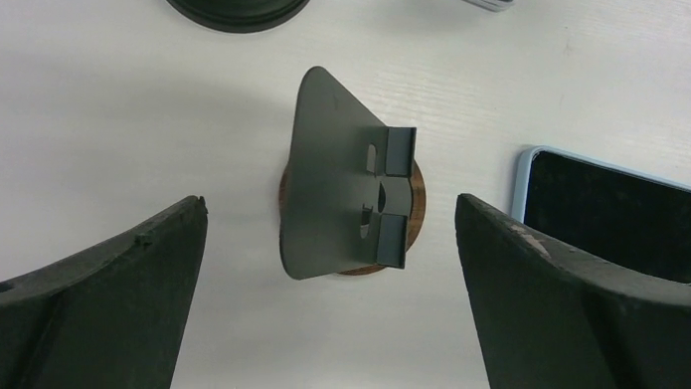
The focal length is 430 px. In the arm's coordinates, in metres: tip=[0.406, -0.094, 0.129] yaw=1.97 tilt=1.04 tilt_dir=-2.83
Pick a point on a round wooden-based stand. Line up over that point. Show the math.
Round wooden-based stand: at (418, 187)
Going straight down, the gripper lands at: (330, 205)
Offset right in the picture ≈ 0.073 m
Offset up in the picture ≈ 0.015 m
Picture right, in the arm's axes = (cos(yaw), sin(yaw)) = (cos(1.97), sin(1.97)) = (-0.389, 0.921)
Picture up, in the arm's axes = (-sin(yaw), cos(yaw)) = (-0.921, -0.389)
Move = offset right * picture right + offset up * picture up = 0.073 * (-0.389, 0.921) + 0.015 * (-0.921, -0.389) = (-0.042, 0.061) m
Target = tip + move = (0.406, -0.094) + (-0.042, 0.061) = (0.364, -0.033) m
Length of the move = sqrt((-0.042)^2 + 0.061^2) = 0.074 m
Lined up before moving (within 0.02 m)? 0.074 >= 0.02, so no
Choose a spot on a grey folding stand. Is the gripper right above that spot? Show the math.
Grey folding stand: at (345, 209)
Going straight down, the gripper lands at: (330, 205)
Offset right in the picture ≈ 0.008 m
Offset up in the picture ≈ -0.001 m
Picture right, in the arm's axes = (cos(yaw), sin(yaw)) = (cos(1.97), sin(1.97)) = (-0.389, 0.921)
Picture up, in the arm's axes = (-sin(yaw), cos(yaw)) = (-0.921, -0.389)
Move = offset right * picture right + offset up * picture up = 0.008 * (-0.389, 0.921) + (-0.001) * (-0.921, -0.389) = (-0.002, 0.008) m
Target = tip + move = (0.406, -0.094) + (-0.002, 0.008) = (0.404, -0.086) m
Length of the move = sqrt((-0.002)^2 + 0.008^2) = 0.008 m
Lined up (within 0.02 m)? 0.008 < 0.02, so yes
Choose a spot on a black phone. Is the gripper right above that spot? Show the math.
Black phone: at (622, 214)
Going straight down, the gripper lands at: (330, 205)
Offset right in the picture ≈ 0.223 m
Offset up in the picture ≈ -0.003 m
Picture right, in the arm's axes = (cos(yaw), sin(yaw)) = (cos(1.97), sin(1.97)) = (-0.389, 0.921)
Picture up, in the arm's axes = (-sin(yaw), cos(yaw)) = (-0.921, -0.389)
Move = offset right * picture right + offset up * picture up = 0.223 * (-0.389, 0.921) + (-0.003) * (-0.921, -0.389) = (-0.084, 0.207) m
Target = tip + move = (0.406, -0.094) + (-0.084, 0.207) = (0.322, 0.113) m
Length of the move = sqrt((-0.084)^2 + 0.207^2) = 0.223 m
Lined up (within 0.02 m)? 0.223 >= 0.02, so no
